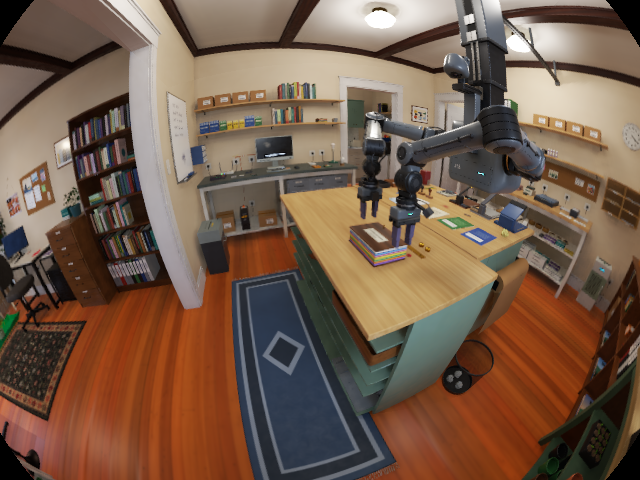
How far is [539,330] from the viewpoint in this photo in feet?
3.92

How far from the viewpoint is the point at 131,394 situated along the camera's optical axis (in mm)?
891

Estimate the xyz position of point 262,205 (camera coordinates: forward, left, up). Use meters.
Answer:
(3.240, 0.853, 0.512)

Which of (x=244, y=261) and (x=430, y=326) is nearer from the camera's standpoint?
(x=430, y=326)

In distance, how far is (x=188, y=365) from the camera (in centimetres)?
122.0

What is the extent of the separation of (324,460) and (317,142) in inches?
135.57

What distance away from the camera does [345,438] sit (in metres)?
0.85

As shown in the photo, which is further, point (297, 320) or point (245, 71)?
point (245, 71)

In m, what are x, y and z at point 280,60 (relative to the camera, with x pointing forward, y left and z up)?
(2.365, 0.541, 2.457)

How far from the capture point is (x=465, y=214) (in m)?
1.24

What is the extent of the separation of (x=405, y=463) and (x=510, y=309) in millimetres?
1653

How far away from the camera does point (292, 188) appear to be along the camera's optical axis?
2.74 metres

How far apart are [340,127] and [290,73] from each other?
1.10 meters

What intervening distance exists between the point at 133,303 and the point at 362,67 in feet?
14.18

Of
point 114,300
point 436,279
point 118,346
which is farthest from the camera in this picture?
point 114,300

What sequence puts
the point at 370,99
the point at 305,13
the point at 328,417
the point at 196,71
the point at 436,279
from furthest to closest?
the point at 370,99, the point at 196,71, the point at 305,13, the point at 328,417, the point at 436,279

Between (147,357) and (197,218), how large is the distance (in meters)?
1.55

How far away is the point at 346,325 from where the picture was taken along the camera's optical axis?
2.838ft

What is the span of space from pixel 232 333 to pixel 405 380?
49.84 inches

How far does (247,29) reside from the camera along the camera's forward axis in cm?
167.6

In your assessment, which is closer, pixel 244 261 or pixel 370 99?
pixel 244 261

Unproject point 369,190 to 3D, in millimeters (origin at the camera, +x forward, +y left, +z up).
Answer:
(860, -196, 196)

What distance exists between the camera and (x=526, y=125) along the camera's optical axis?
1.74 metres
